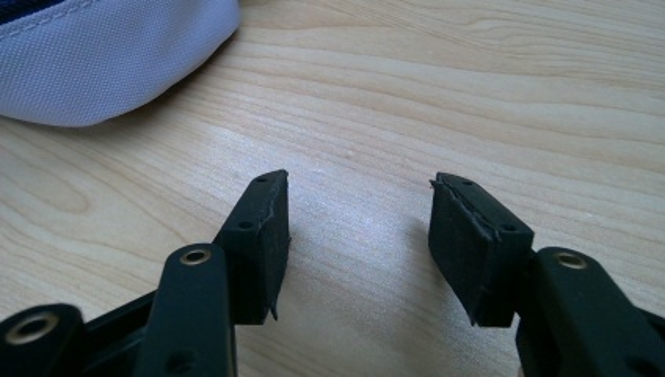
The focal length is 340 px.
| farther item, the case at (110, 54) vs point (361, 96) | point (361, 96) |
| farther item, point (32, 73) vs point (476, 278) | point (32, 73) |
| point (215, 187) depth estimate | 0.118 m |
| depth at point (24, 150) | 0.126 m |
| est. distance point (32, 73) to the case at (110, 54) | 0.020 m |
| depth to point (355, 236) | 0.109 m |
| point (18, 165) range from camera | 0.122 m |
